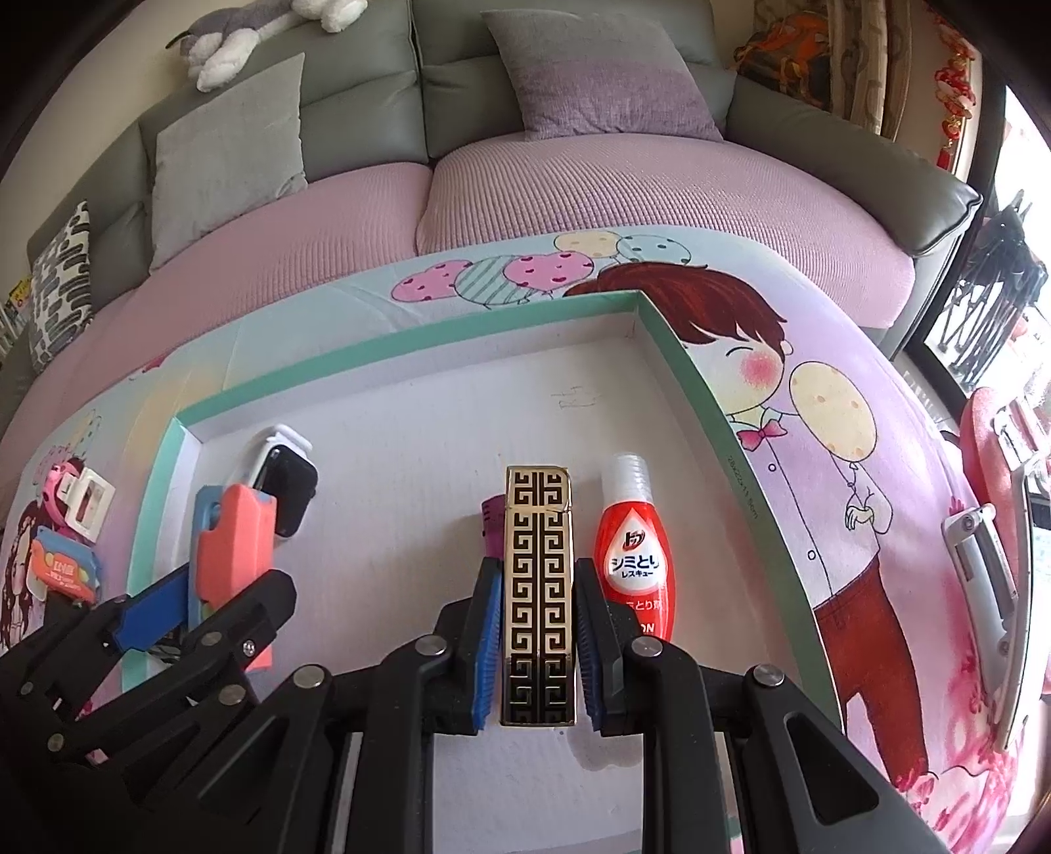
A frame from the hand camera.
Q: Can the hand, opened 0.03 meters, get around the slim black-and-gold patterned lighter located at column 539, row 592? (Y/N)
A: Y
Q: Any idea how far the slim black-and-gold patterned lighter located at column 539, row 592 is from the cartoon-printed cloth located at column 854, row 460?
A: Around 0.170 meters.
Q: Estimate how far from the lens the slim black-and-gold patterned lighter located at column 539, row 592 is.
A: Estimated at 0.104 meters.
Q: I want the one farther from the camera, the red bottle located at column 634, row 565 or the cartoon-printed cloth located at column 854, row 460.
A: It would be the cartoon-printed cloth.
